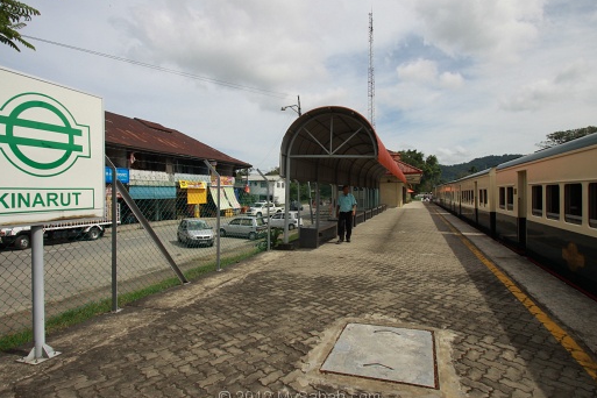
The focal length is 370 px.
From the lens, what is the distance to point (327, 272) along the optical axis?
6.85 meters

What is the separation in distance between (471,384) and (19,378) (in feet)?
12.0

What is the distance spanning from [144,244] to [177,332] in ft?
41.3

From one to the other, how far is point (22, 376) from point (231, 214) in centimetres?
1986

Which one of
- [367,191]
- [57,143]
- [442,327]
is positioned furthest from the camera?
[367,191]

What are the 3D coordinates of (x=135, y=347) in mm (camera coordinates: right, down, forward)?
(-1584, 1438, 3646)

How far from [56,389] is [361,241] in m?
9.14

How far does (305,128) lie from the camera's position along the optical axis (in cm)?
965

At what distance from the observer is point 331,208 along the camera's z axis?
17006mm

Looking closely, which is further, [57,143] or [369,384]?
[57,143]

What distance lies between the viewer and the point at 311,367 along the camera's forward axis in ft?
10.5

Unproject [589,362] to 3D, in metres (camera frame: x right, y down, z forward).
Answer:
(2.60, 1.45, 3.31)

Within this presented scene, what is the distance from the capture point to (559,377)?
3.04 metres

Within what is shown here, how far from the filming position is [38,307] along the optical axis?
3465 mm

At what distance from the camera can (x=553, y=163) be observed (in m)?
6.55

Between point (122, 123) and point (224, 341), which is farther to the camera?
point (122, 123)

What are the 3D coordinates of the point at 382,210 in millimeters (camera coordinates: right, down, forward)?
(6426, 810, 28053)

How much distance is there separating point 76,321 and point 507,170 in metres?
10.1

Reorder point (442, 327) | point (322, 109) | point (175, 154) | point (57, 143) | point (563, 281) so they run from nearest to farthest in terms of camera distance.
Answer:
1. point (57, 143)
2. point (442, 327)
3. point (563, 281)
4. point (322, 109)
5. point (175, 154)

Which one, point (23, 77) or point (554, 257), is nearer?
point (23, 77)

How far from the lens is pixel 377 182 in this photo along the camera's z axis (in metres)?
26.7

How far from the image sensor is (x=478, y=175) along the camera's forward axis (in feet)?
47.1

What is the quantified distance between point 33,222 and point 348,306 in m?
3.57
